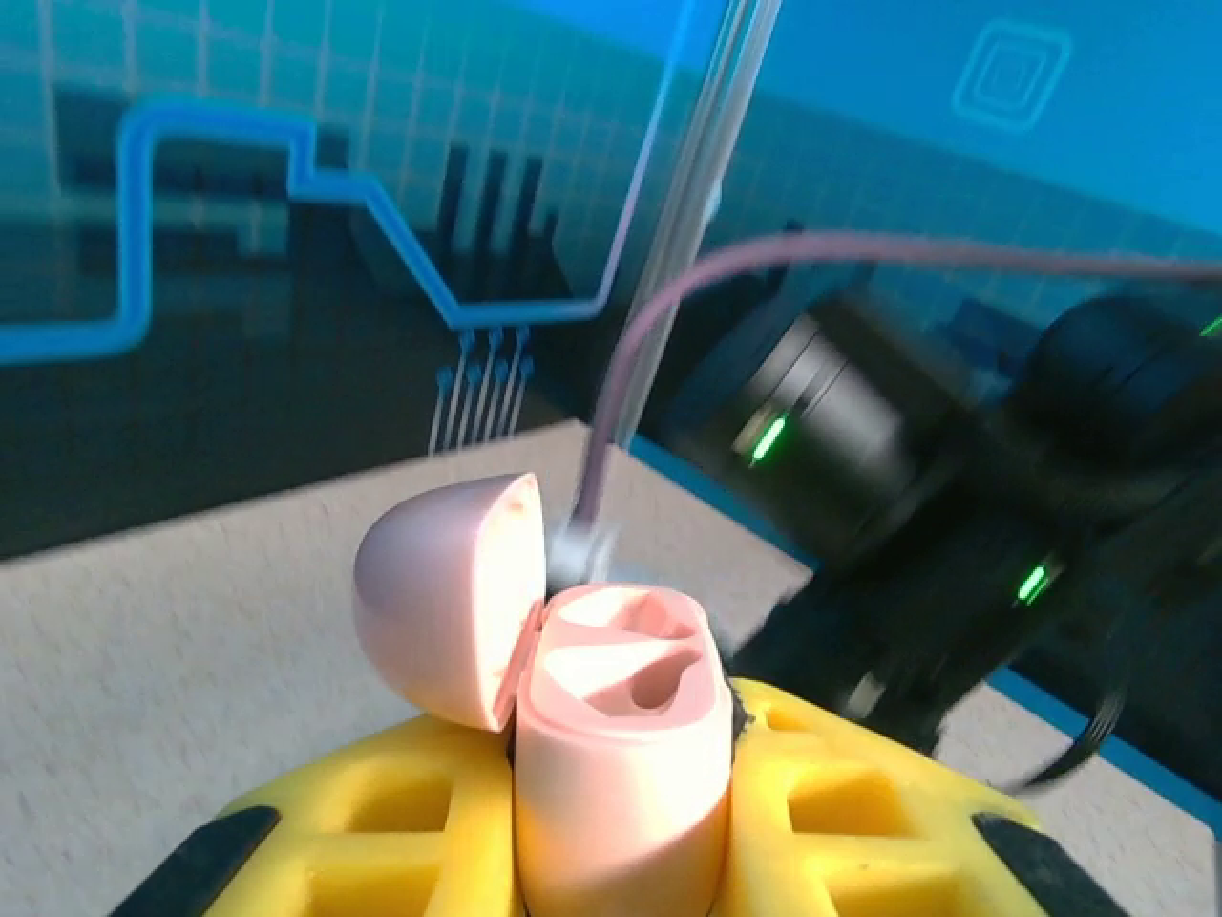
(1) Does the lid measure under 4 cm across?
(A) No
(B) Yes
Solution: B
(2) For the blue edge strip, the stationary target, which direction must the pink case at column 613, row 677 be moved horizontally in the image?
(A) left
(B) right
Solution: B
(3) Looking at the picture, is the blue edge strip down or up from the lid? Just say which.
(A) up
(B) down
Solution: B
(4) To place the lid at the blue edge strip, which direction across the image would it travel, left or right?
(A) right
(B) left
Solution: A
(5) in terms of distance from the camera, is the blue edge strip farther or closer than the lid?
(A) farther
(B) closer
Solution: A
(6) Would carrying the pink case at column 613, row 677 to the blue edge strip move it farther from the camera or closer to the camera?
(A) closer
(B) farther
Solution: B
